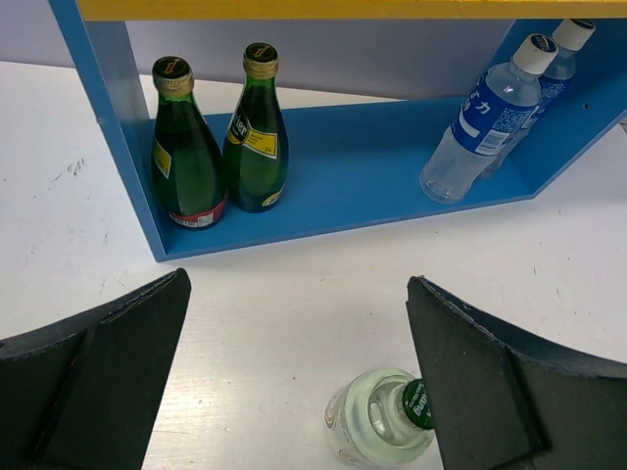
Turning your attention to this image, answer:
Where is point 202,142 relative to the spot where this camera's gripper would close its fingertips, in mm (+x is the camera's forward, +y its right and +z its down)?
(185, -90, -101)

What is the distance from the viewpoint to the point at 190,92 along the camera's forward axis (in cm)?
29.3

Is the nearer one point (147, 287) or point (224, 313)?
point (147, 287)

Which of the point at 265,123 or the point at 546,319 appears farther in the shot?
the point at 546,319

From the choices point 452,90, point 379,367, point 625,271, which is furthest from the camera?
point 452,90

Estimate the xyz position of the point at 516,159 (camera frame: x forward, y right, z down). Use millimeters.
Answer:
(546, 294, -113)

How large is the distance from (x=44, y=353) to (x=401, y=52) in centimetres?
58.3

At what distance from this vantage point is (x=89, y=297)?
1.244ft

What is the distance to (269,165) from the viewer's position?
0.38 m

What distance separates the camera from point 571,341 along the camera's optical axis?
0.44m

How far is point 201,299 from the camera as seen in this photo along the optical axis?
1.299 feet

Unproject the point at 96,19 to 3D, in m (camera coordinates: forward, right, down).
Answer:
(0.189, -0.107, -0.109)

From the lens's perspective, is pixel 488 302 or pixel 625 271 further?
pixel 625 271

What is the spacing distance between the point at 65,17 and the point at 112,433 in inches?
7.47

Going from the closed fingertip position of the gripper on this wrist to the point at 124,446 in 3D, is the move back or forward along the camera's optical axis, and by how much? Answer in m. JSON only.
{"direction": "back", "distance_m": 0.048}

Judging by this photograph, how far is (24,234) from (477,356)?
46.4cm

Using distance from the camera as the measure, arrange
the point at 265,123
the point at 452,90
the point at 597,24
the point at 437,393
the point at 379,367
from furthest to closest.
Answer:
the point at 452,90, the point at 597,24, the point at 379,367, the point at 265,123, the point at 437,393

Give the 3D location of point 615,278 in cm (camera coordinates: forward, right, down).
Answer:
(49.7, 39.9, 5.4)

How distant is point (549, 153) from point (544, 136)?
0.076ft

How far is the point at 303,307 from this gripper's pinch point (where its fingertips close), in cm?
26.6

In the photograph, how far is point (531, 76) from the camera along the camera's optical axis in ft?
1.15

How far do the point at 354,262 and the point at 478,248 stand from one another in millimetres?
168

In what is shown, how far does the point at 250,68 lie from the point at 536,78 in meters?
0.27

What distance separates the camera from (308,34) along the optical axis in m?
0.52

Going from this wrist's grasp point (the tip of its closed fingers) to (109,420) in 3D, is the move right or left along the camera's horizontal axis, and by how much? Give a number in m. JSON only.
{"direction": "left", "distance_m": 0.044}

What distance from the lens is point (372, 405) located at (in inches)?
9.74

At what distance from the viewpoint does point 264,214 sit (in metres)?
0.45
